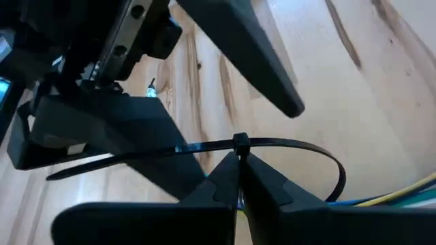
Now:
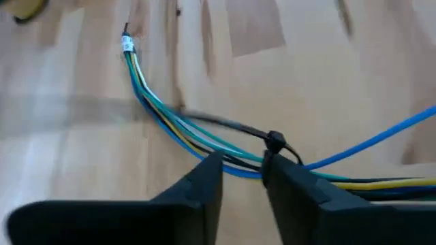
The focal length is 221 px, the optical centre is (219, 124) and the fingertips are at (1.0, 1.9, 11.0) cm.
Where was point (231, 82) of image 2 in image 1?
[252, 123]
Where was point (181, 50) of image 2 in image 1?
[204, 97]
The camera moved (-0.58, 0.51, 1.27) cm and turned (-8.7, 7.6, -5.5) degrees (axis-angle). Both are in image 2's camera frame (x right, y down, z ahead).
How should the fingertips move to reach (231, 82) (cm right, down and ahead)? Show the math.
Match in image 1: (252, 123)
Lens distortion: small
Without the rotation = (252, 123) rotated by (8.7, -7.6, 5.5) degrees = (224, 91)
Shift in y = 91 - 82 = 9 px, too small to triangulate
Estimated depth ≈ 18.2 cm
Right of the camera = (x - centre x) × depth / focal length = (231 - 219) × 18.2 / 221 = 1.0 cm
Down from the camera = (y - centre y) × depth / focal length = (82 - 124) × 18.2 / 221 = -3.5 cm
From the fingertips = (right, down, depth) - fingertips = (1.0, -3.5, 18.2) - (1.0, 1.9, 11.0) = (0.0, -5.4, 7.2) cm
If I closed now, would that point be between the fingertips? no
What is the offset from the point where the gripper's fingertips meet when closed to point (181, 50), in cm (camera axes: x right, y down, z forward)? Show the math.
Match in image 1: (204, 97)
Lens distortion: small
Without the rotation = (204, 97) rotated by (8.7, -7.6, 5.5) degrees = (178, 58)
Shift in y = 58 - 50 = 8 px, too small to triangulate
Estimated depth ≈ 21.0 cm
Right of the camera = (x - centre x) × depth / focal length = (181 - 219) × 21.0 / 221 = -3.6 cm
Down from the camera = (y - centre y) × depth / focal length = (50 - 124) × 21.0 / 221 = -7.0 cm
From the fingertips = (right, down, depth) - fingertips = (-3.6, -7.0, 21.0) - (1.0, 1.9, 11.0) = (-4.6, -8.9, 10.0) cm
If I closed now, would that point be between the fingertips? no
